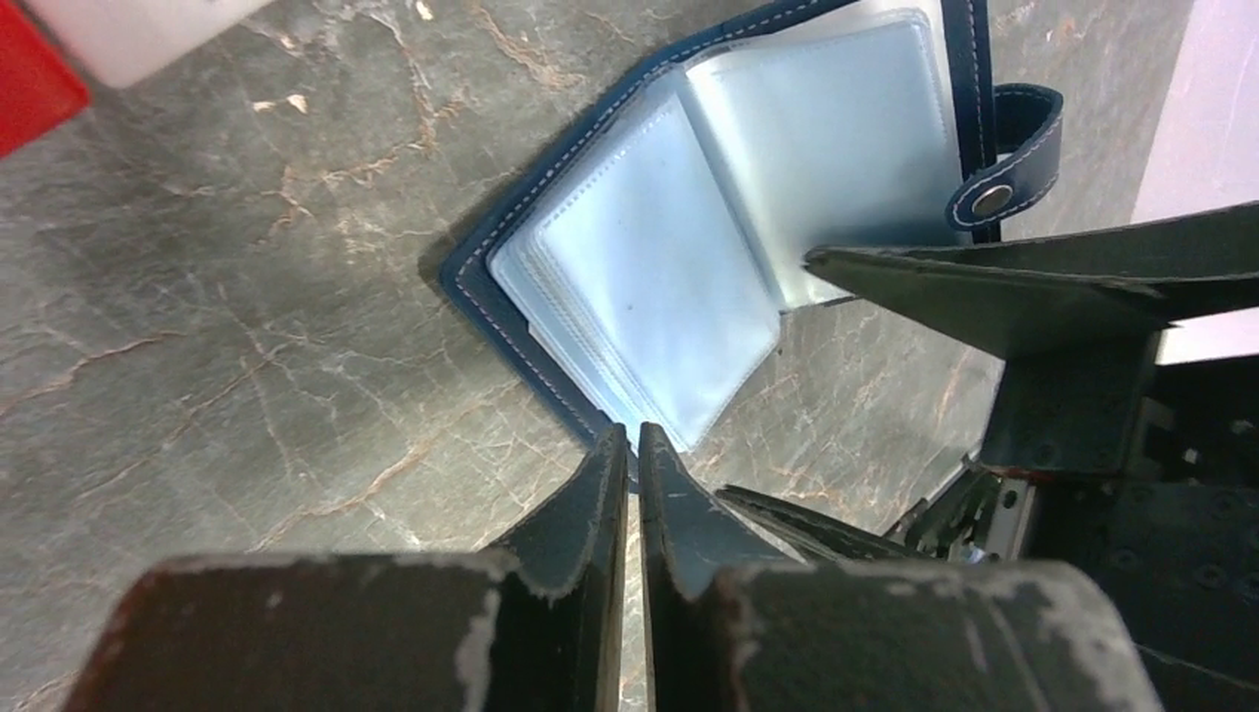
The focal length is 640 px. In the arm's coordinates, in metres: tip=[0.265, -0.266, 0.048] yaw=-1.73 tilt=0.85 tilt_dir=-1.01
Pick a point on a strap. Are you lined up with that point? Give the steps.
Strap: at (1011, 184)
Where the gripper would land if lowered vertically: (556, 396)
Offset right in the picture ≈ 0.088 m
Offset up in the picture ≈ 0.055 m
Picture right, in the arm's axes = (cos(yaw), sin(yaw)) = (cos(-1.73), sin(-1.73)) = (-0.159, -0.987)
Picture up, in the arm's axes = (-sin(yaw), cos(yaw)) = (0.987, -0.159)
Move = offset right × picture right + offset up × picture up = 0.088 × (-0.159, -0.987) + 0.055 × (0.987, -0.159) = (0.040, -0.096) m
Target = tip + move = (0.265, -0.266) + (0.040, -0.096) = (0.305, -0.362) m
Distance to move = √(0.040² + (-0.096)²) = 0.104 m
Lined up (within 0.02 m)? 0.104 ≥ 0.02, so no
